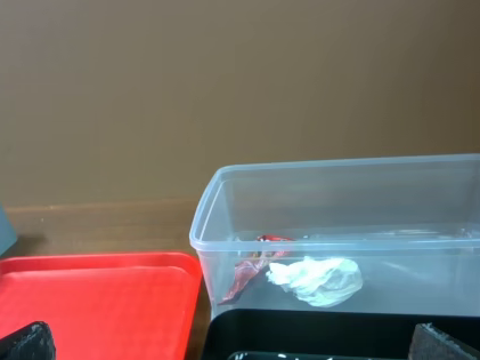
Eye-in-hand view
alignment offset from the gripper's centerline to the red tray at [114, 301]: 0.130m to the left and 0.194m down.
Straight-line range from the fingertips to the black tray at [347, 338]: 0.242m.
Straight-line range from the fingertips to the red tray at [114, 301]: 0.345m.
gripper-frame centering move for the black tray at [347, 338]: 0.095m to the right and 0.155m down.
